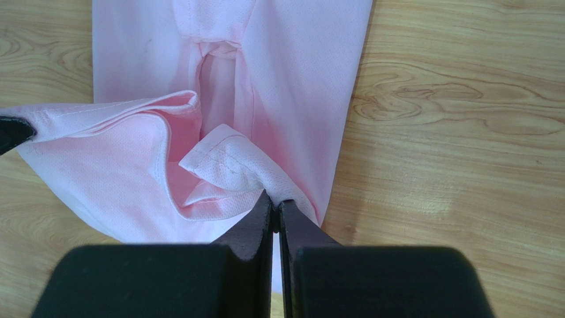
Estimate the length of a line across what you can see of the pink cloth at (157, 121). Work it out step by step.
Actual span: about 21.0 cm
Endpoints: (29, 121), (344, 121)
Span in pixels = 344 - 29 = 315 px
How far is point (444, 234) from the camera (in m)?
0.214
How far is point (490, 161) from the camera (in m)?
0.194
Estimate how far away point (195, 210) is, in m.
0.159
